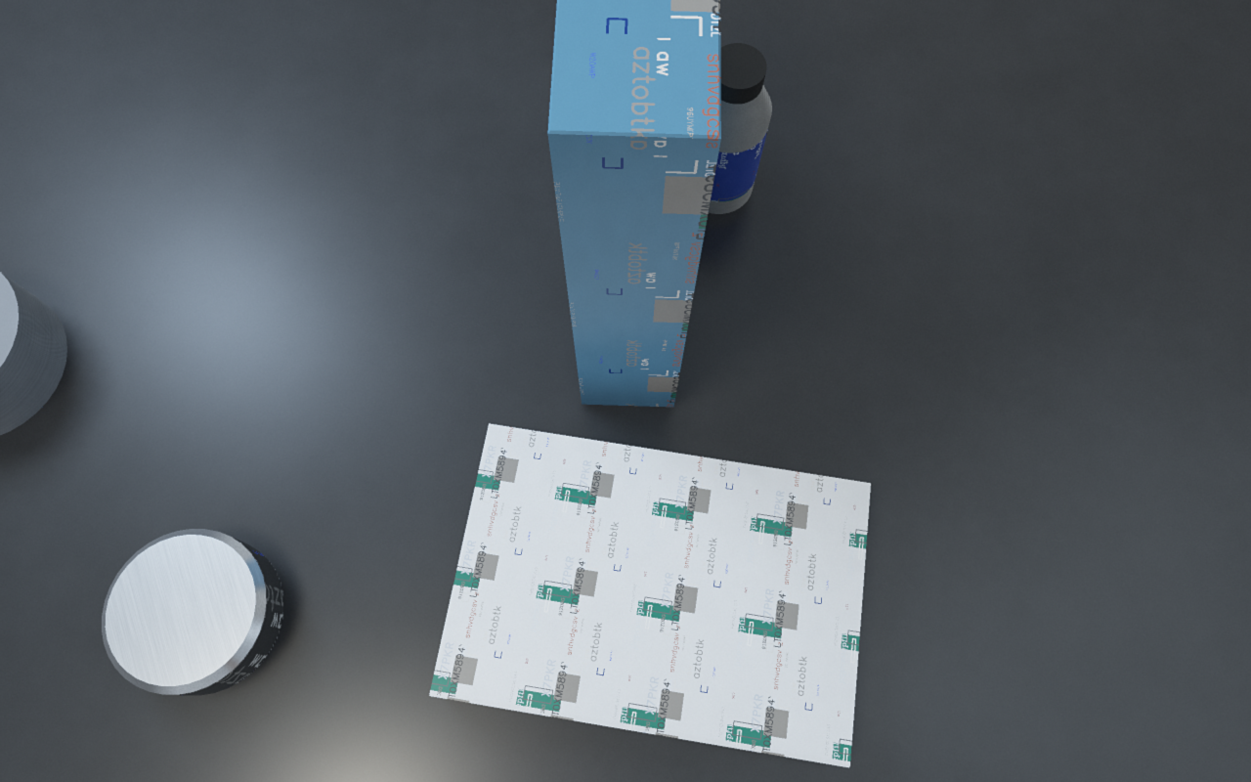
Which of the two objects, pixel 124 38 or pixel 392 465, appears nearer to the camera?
pixel 392 465

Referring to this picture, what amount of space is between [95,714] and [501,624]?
0.227 metres

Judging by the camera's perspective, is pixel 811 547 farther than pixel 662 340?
Yes

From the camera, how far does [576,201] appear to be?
1.080 ft

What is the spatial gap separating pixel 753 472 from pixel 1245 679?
0.957ft

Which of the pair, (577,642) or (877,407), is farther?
(877,407)

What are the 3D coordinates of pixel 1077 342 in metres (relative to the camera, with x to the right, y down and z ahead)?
(0.279, -0.030, 0.564)

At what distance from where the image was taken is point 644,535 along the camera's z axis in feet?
1.597

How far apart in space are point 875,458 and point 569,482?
18.3cm

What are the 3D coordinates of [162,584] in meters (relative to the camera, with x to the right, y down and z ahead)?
(-0.242, 0.101, 0.478)

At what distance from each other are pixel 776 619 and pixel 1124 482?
23.2 centimetres

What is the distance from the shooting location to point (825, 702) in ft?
1.507

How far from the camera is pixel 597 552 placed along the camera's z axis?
1.586 feet

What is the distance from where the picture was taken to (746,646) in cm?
46.8

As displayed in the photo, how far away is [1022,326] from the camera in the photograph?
567mm

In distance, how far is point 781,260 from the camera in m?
0.581

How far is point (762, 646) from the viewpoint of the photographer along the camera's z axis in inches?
18.43

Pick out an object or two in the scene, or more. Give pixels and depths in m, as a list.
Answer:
- book (660, 594): 0.476 m
